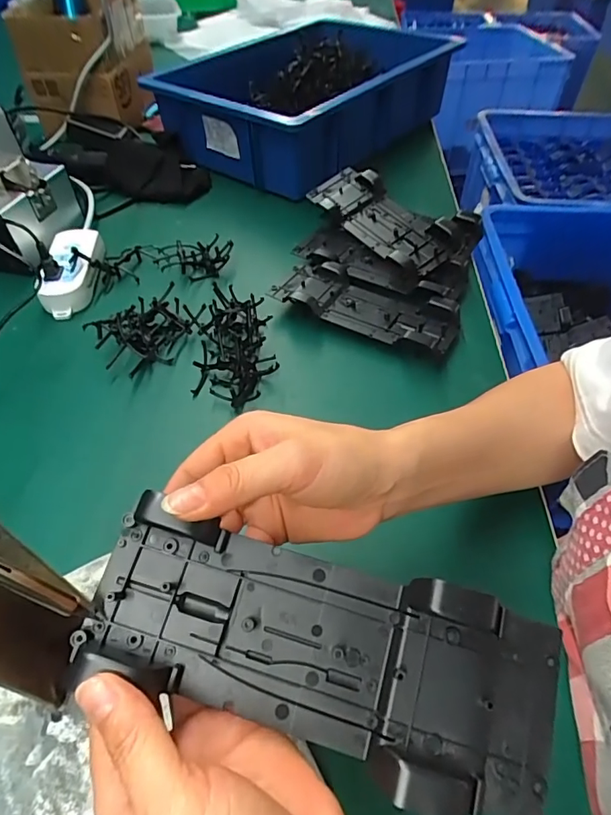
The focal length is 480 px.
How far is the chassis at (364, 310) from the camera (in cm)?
50.2
